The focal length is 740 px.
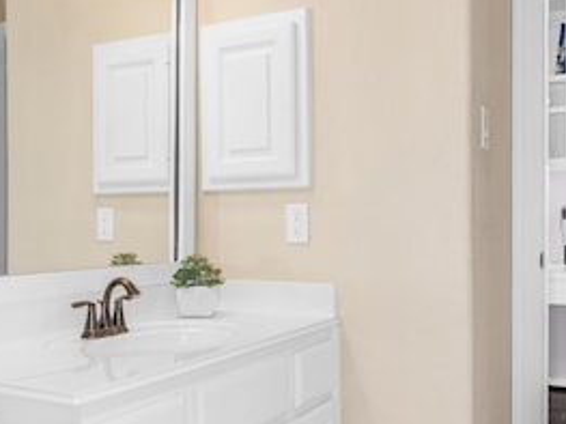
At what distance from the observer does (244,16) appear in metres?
2.48

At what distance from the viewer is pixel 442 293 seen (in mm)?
2189

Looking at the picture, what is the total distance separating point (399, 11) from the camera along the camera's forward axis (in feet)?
7.37

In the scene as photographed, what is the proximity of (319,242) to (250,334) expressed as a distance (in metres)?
0.52

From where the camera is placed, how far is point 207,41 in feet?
8.21

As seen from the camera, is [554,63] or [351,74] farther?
[554,63]

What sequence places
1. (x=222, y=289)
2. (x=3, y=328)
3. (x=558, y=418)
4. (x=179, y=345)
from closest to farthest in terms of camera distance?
(x=3, y=328)
(x=179, y=345)
(x=222, y=289)
(x=558, y=418)

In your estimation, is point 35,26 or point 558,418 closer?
point 35,26

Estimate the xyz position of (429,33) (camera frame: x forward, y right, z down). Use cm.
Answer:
(220, 42, -51)

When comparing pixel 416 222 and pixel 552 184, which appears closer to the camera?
pixel 416 222

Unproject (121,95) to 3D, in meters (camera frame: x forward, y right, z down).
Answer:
(2.23, -0.49, -0.35)

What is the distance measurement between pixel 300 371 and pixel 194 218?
0.71 m

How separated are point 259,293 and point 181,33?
35.6 inches

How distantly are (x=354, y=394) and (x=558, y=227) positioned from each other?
9.51ft

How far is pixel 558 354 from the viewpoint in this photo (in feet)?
15.9

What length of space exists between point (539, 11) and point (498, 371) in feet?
4.17

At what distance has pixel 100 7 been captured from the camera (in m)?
2.16

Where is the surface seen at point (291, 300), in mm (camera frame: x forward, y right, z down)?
(2358, 23, 281)

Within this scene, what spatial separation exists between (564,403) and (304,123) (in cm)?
303

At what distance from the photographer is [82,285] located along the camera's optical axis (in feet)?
6.58

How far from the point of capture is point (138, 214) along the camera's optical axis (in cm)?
227

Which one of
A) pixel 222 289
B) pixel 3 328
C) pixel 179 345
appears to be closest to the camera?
pixel 3 328

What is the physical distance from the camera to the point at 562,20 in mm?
4552
